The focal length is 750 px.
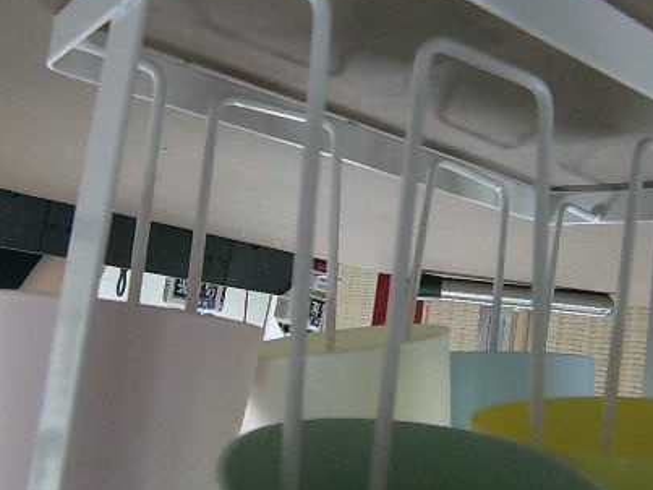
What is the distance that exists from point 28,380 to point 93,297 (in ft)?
0.13

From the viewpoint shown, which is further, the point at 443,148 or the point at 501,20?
the point at 443,148

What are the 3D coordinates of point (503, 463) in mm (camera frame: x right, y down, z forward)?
(36, 45, 155)

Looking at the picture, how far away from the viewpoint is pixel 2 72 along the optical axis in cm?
27.7

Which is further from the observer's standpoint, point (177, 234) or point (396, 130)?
point (177, 234)

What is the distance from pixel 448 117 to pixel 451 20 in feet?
0.26

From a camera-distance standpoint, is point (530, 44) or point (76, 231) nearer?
point (76, 231)

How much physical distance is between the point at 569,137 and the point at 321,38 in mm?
139

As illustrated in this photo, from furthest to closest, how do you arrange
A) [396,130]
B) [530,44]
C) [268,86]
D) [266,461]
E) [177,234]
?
[177,234]
[396,130]
[268,86]
[530,44]
[266,461]

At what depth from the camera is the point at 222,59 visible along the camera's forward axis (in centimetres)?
22.9

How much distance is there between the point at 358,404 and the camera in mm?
214

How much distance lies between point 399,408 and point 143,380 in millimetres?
78

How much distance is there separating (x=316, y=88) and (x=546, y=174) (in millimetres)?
67

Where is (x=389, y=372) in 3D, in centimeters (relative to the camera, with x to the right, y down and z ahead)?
(1.3, 2.5, 15.0)

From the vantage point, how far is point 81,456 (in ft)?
0.55

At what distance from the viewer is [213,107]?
21.9cm

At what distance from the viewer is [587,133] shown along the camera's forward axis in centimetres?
24.6

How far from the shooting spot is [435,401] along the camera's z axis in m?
0.23

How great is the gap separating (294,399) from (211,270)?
2.022ft

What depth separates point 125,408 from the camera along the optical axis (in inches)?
6.77

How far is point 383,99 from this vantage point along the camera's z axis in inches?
9.62

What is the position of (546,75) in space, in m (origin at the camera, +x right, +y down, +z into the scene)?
(0.059, -0.045, 0.199)

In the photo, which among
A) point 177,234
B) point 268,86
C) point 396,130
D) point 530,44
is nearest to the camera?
point 530,44
